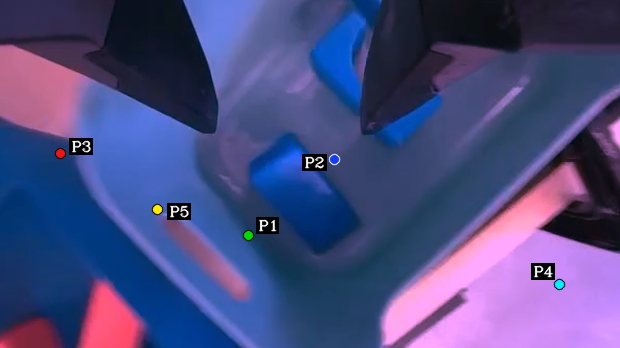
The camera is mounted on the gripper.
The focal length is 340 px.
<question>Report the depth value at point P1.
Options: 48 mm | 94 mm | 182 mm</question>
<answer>182 mm</answer>
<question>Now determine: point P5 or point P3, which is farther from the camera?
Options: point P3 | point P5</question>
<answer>point P3</answer>
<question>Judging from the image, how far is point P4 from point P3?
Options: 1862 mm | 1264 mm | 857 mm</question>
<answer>1264 mm</answer>
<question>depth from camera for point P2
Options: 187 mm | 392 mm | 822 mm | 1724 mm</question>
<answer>187 mm</answer>
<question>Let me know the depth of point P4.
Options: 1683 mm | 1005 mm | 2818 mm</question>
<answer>1005 mm</answer>
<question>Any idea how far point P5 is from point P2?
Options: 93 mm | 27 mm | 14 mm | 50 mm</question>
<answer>93 mm</answer>
